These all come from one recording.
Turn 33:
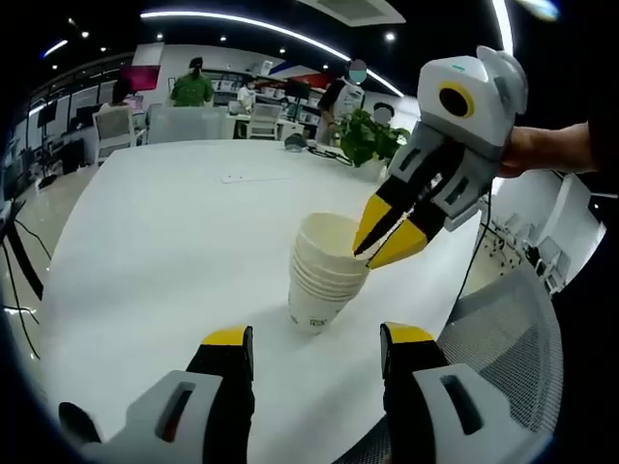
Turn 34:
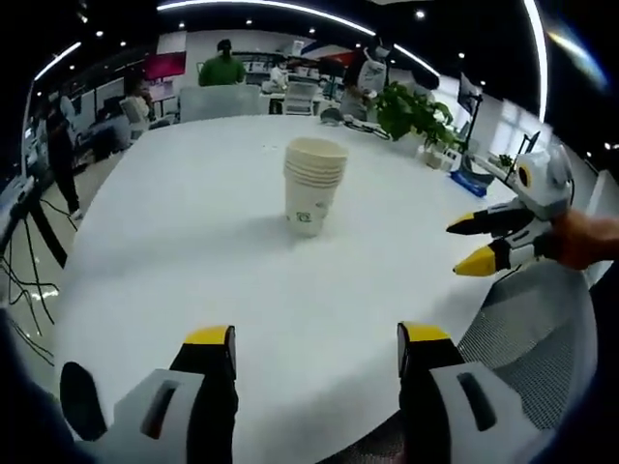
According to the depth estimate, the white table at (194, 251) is 0.231 m from the camera.
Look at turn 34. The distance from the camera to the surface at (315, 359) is 0.162 m.
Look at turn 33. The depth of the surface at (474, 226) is 0.850 m.
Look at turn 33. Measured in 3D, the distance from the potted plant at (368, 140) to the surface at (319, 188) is 0.335 m.
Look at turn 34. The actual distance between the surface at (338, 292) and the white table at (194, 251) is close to 0.189 m.
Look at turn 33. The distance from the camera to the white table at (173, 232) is 0.299 m.
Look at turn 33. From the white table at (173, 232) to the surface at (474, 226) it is 1.234 m.
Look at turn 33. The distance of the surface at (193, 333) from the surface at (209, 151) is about 0.776 m.
